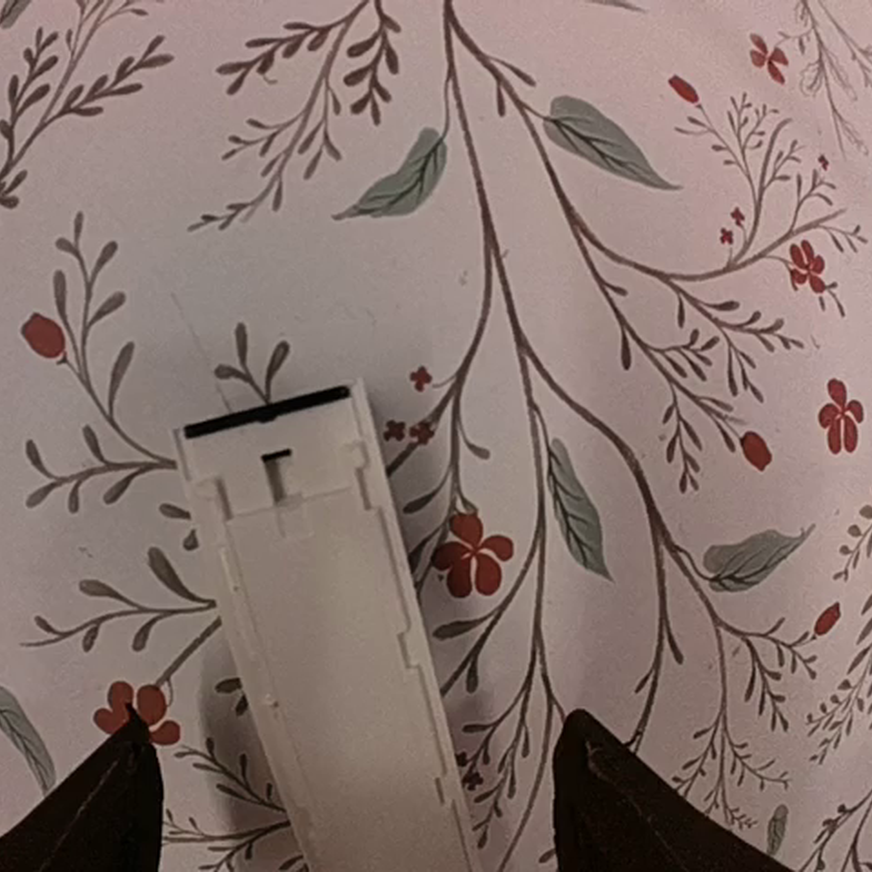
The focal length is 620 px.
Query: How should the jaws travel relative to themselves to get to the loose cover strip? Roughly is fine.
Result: Roughly 0.01 metres left, 0.03 metres up and 0.01 metres forward.
